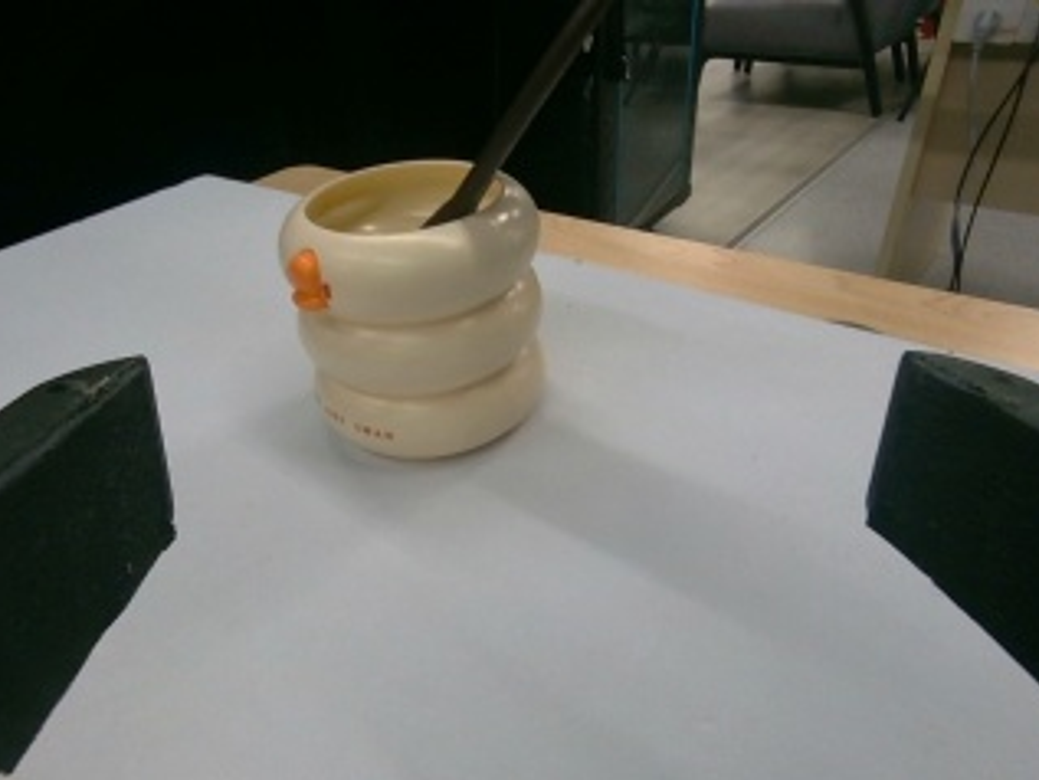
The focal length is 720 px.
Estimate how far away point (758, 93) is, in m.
3.279
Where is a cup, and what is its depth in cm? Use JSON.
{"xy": [417, 296], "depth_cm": 25.0}
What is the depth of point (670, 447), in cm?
29.4
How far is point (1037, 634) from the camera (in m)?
0.070
